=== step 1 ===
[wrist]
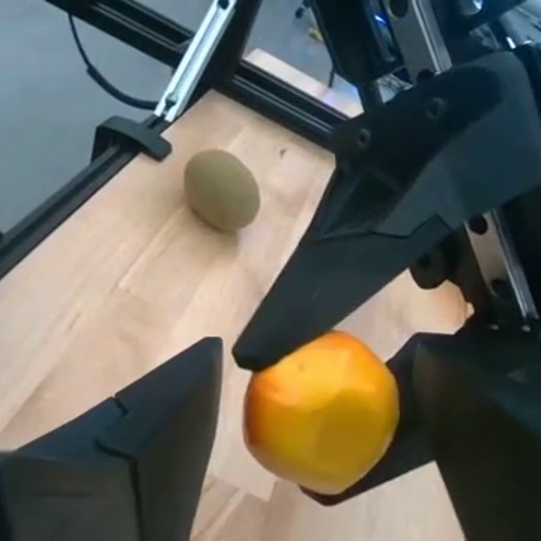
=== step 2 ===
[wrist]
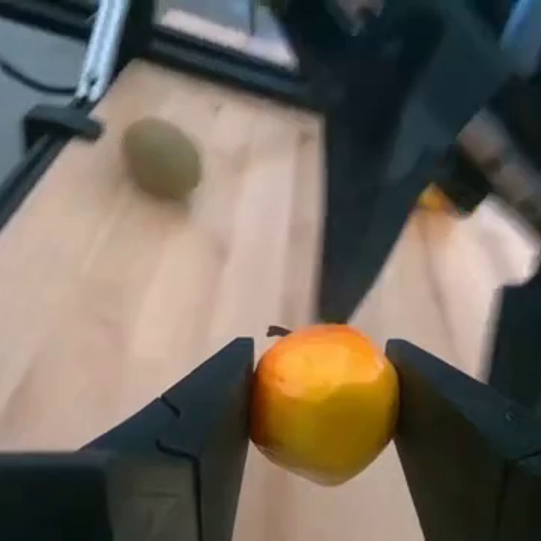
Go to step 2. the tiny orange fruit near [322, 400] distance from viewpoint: 8.4cm
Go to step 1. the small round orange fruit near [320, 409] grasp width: 2.9cm
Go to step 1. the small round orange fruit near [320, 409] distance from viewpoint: 8.4cm
